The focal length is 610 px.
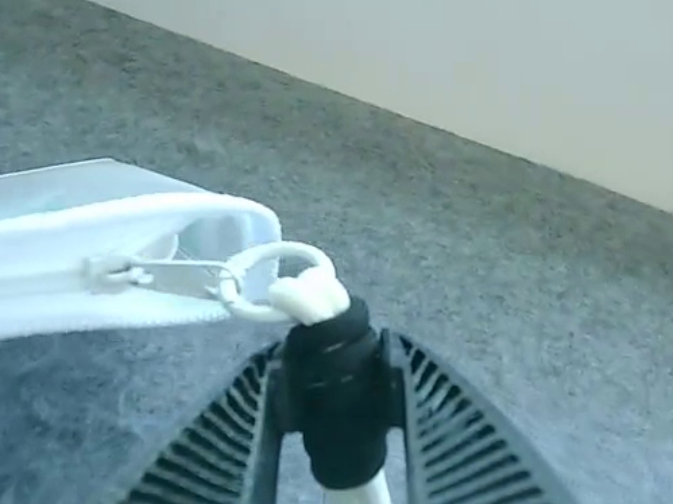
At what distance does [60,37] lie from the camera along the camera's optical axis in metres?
0.46

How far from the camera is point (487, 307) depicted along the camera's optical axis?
0.39 m

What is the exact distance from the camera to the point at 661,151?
50.6 centimetres

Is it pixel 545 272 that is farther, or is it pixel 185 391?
pixel 545 272

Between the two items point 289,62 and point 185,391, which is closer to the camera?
point 185,391

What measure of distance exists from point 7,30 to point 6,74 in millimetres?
57

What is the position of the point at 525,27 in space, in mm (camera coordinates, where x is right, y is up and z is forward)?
(147, 176, 462)

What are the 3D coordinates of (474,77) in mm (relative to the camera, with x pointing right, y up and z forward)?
(114, 146, 496)

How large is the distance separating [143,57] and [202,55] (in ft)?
0.16

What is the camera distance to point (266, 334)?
1.029 feet

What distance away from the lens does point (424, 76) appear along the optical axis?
0.50m

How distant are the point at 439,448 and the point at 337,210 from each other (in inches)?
12.76

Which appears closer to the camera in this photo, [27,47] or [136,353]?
[136,353]

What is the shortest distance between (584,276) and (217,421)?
0.39 m

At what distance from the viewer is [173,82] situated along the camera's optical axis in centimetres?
46.1

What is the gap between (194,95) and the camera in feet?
1.50

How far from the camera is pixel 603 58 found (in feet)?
1.53

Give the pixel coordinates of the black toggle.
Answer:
[335,414]
